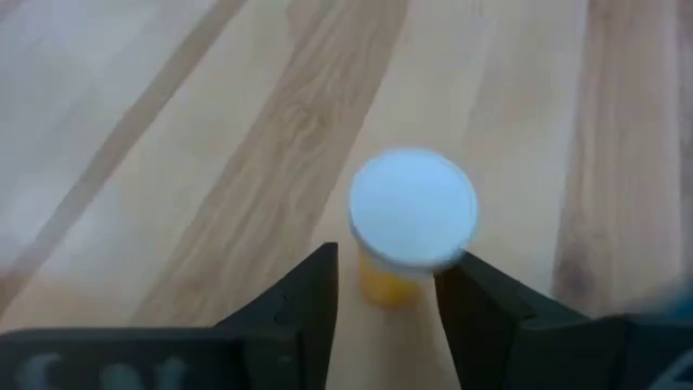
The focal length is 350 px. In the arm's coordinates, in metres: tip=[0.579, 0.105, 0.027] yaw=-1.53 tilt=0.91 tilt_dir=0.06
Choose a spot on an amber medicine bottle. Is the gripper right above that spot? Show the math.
Amber medicine bottle: at (412, 211)
Spot straight below the gripper: (384, 257)
Error right in the picture ≈ 0.004 m
Error up in the picture ≈ -0.003 m
Picture right, in the arm's axes = (cos(yaw), sin(yaw)) = (cos(-1.53), sin(-1.53)) = (0.041, -0.999)
Picture up, in the arm's axes = (-sin(yaw), cos(yaw)) = (0.999, 0.041)
Move = error right × picture right + error up × picture up = 0.004 × (0.041, -0.999) + (-0.003) × (0.999, 0.041) = (-0.003, -0.004) m
Target = tip + move = (0.579, 0.105) + (-0.003, -0.004) = (0.576, 0.101) m
Length of the move = √((-0.003)² + (-0.004)²) = 0.005 m
Lined up (within 0.02 m)? 0.005 < 0.02, so yes
